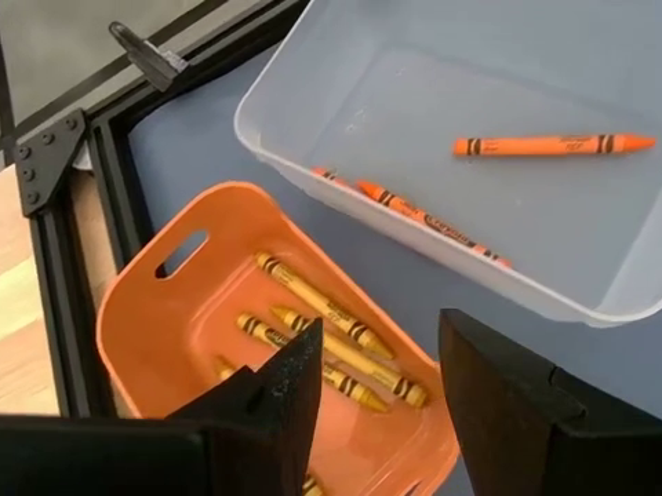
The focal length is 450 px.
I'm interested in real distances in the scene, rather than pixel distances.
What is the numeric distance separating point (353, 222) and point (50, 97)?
1.939 meters

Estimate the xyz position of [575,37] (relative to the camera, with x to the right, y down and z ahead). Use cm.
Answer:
(12.4, -10.6, 22.5)

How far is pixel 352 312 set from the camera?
0.228m

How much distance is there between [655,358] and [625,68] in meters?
0.138

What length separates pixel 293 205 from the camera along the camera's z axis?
266 mm

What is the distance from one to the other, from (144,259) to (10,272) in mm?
173

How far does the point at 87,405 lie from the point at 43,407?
0.189ft

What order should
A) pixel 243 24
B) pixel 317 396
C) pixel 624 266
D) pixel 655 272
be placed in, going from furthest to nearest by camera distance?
pixel 243 24 > pixel 624 266 > pixel 655 272 > pixel 317 396

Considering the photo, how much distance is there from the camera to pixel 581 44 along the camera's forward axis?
0.226m

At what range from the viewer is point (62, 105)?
169.1 cm

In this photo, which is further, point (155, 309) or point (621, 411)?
point (155, 309)

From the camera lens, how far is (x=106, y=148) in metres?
0.296

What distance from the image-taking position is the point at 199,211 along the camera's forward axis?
0.701 feet

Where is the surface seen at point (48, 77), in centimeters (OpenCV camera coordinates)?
(-112.7, -68.0, 176.7)

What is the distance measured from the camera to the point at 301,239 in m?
0.211

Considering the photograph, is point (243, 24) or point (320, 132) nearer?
point (320, 132)

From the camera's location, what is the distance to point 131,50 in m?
0.300

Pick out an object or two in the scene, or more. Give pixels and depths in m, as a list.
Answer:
- orange tray [181, 324]: 0.245 m
